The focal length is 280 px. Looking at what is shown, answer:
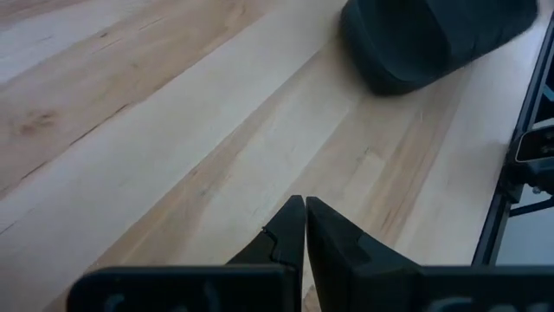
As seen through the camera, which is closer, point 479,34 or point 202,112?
point 202,112

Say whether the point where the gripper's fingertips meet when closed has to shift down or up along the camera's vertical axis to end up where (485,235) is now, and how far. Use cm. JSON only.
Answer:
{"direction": "down", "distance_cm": 4.1}

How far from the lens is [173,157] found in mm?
145

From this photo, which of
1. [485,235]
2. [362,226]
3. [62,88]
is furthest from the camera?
[485,235]

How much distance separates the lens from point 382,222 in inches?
7.24

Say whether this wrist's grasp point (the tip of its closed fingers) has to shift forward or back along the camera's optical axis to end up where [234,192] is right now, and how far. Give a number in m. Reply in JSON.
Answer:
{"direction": "forward", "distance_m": 0.043}

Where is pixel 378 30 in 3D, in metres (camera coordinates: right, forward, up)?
(0.072, 0.203, 0.093)

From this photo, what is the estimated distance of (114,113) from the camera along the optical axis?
0.460ft

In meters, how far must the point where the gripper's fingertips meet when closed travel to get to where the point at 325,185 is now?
0.068

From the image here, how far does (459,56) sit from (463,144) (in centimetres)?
8.0

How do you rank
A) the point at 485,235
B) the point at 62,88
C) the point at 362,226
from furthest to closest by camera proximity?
the point at 485,235
the point at 362,226
the point at 62,88

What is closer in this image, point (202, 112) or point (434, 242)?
point (202, 112)

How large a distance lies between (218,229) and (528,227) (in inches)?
10.37

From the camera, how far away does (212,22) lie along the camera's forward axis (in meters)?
0.177

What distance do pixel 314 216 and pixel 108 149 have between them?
10.8 centimetres

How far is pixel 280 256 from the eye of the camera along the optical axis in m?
0.061

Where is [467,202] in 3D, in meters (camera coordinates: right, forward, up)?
(0.150, 0.221, -0.035)

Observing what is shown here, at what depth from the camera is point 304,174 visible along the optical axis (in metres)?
0.171

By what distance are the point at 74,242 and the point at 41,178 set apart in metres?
0.032

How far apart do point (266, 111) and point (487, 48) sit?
0.177 meters

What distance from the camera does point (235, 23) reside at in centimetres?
18.3

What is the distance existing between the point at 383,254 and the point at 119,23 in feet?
0.567

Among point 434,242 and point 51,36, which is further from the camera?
point 434,242

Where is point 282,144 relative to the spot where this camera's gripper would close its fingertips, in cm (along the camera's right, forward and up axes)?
(-0.8, 6.2, 2.8)

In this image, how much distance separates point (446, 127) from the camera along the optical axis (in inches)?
9.27

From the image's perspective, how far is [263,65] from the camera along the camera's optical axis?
0.182m

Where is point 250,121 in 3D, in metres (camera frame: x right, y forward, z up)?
(-0.017, 0.168, 0.022)
